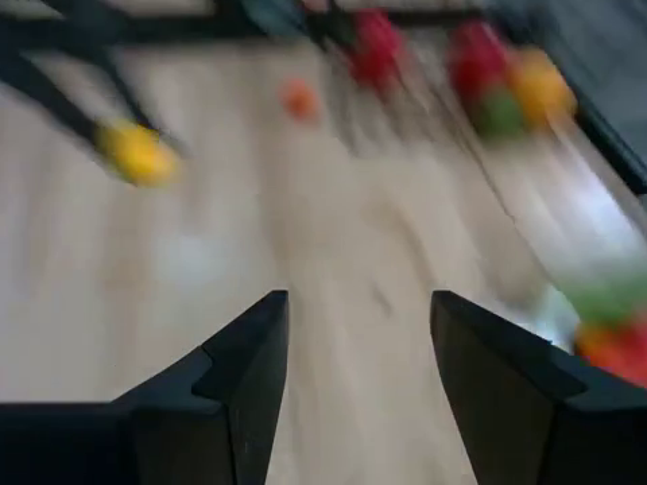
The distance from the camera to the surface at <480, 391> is 0.09 m.
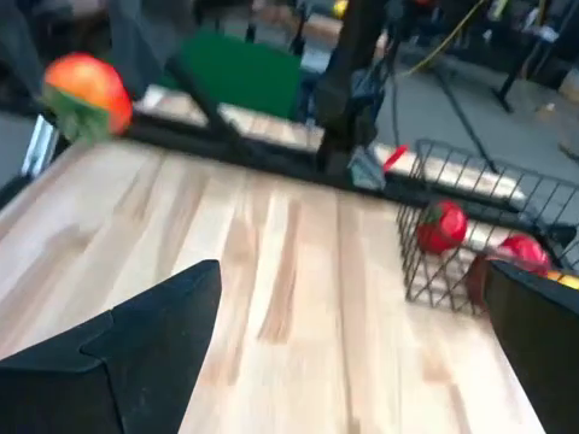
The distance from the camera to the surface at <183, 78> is 0.52 m.
